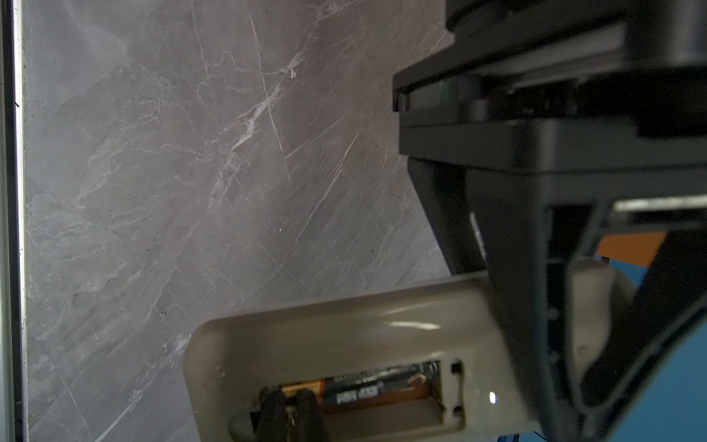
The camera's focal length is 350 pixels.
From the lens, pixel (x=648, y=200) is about 74 millimetres away.
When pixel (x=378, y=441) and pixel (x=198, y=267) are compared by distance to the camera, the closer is pixel (x=378, y=441).
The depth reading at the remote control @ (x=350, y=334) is 99 millimetres.
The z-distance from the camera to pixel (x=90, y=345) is 252 millimetres.
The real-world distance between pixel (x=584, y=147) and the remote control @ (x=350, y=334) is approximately 66 millimetres.
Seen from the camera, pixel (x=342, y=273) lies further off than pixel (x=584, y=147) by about 328 millimetres.
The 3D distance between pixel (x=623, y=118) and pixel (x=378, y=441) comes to 95 millimetres.
